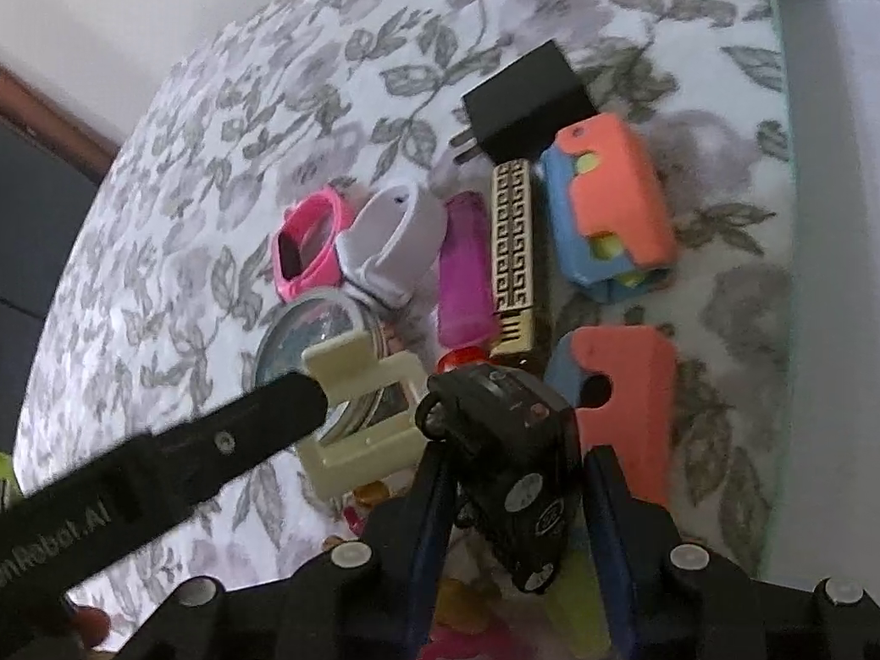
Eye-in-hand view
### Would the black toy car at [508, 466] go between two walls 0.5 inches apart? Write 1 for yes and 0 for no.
0

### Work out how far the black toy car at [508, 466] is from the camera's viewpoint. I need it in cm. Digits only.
10.2

